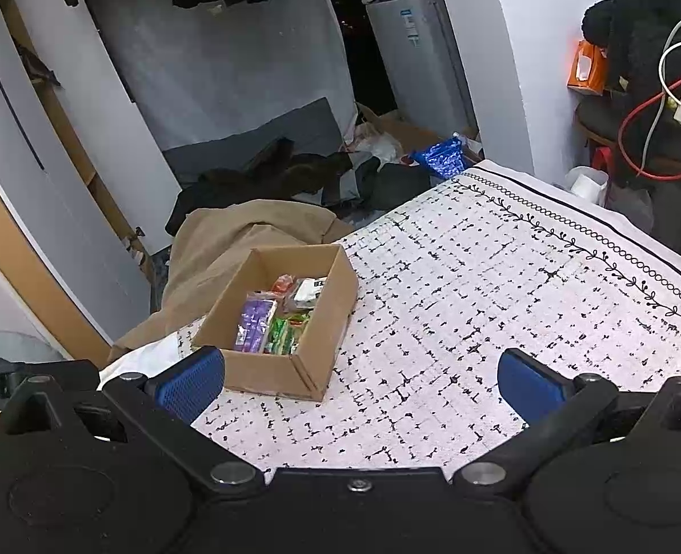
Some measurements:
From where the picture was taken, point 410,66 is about 151.8 centimeters away.
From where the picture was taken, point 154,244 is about 201.4 centimeters away.
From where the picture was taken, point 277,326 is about 58.0 centimeters away.
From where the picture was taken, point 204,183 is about 184.0 centimeters away.
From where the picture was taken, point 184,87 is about 178.1 centimeters away.
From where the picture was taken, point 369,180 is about 168.3 centimeters away.
